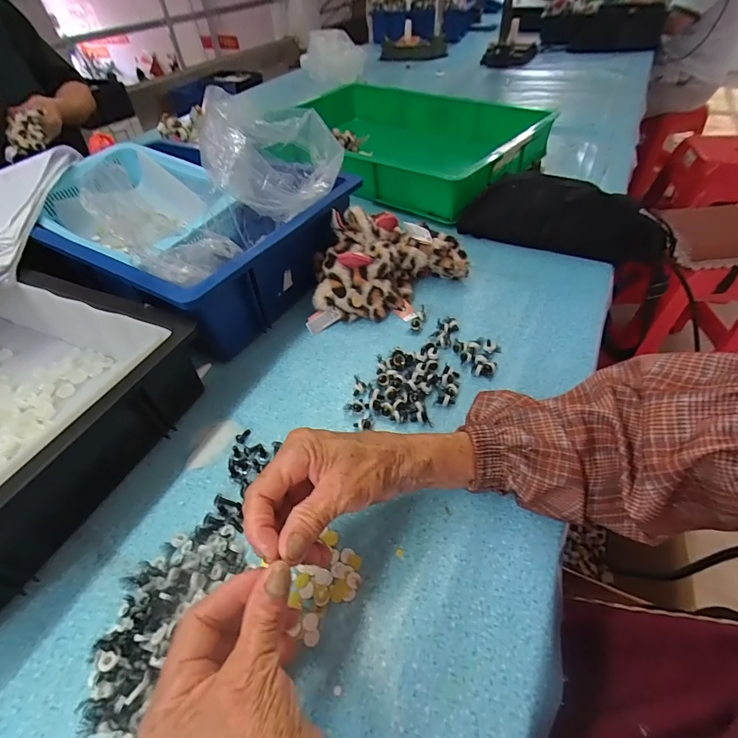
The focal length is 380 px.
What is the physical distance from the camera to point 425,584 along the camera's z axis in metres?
0.281

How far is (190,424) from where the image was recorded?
1.325ft

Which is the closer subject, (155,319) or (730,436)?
(730,436)

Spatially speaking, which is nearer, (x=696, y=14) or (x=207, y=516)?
(x=207, y=516)

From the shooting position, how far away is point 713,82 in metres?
1.805

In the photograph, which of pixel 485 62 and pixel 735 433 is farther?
pixel 485 62

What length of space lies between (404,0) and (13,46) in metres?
1.721

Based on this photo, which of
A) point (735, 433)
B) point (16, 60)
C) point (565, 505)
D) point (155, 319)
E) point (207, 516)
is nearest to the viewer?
point (735, 433)

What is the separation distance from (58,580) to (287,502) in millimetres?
209

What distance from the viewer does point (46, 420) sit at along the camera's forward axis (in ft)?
1.310

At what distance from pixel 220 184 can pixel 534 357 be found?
397 millimetres

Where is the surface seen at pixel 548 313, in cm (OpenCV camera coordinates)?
(22.7, -7.0, 48.4)

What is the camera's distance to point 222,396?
425mm

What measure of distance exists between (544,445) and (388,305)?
275mm

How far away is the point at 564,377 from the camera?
408mm

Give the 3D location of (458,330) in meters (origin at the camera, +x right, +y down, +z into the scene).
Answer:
(0.109, -0.046, 0.465)

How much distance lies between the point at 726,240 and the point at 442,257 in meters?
1.007

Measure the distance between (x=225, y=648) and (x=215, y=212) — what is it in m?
0.429

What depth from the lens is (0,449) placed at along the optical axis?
0.371 m

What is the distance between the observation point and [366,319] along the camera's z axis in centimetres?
48.8

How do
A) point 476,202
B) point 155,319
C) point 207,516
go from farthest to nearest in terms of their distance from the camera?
1. point 476,202
2. point 155,319
3. point 207,516

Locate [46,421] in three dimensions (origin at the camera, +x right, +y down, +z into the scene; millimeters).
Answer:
(-335, 55, 397)

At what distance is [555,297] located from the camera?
0.504 m
